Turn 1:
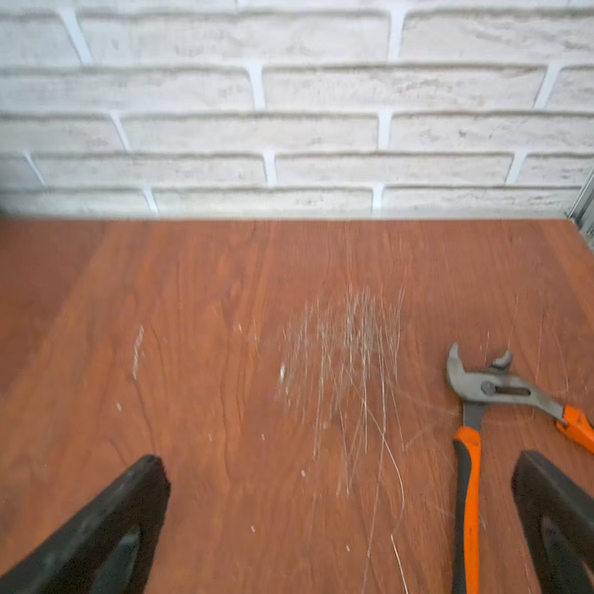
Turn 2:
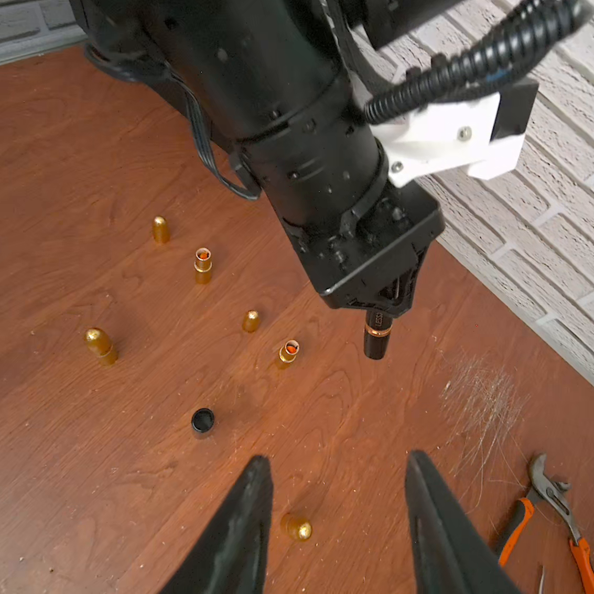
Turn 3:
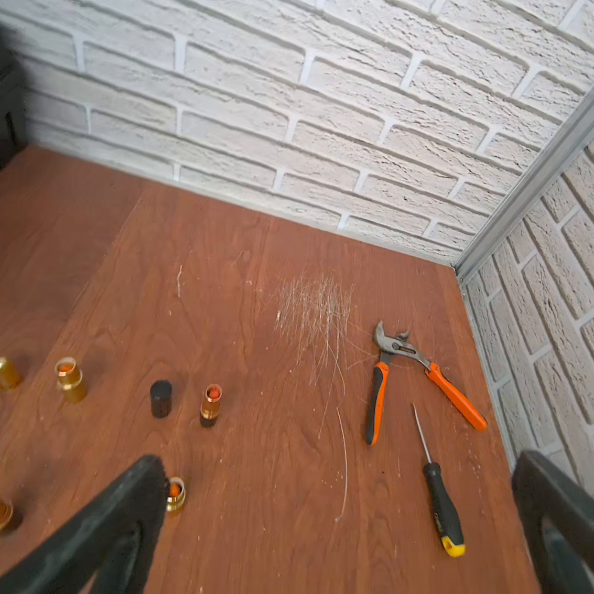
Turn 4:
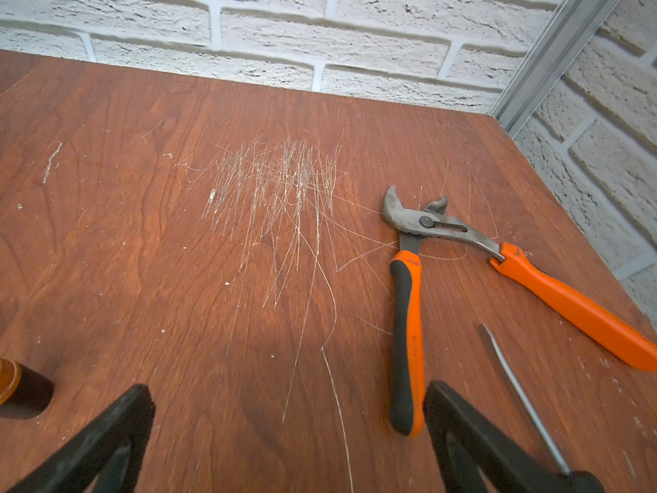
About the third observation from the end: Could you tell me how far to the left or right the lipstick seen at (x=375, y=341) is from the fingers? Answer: 2.1 cm right
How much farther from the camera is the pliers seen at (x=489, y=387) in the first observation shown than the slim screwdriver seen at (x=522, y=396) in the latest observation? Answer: 12.5 cm
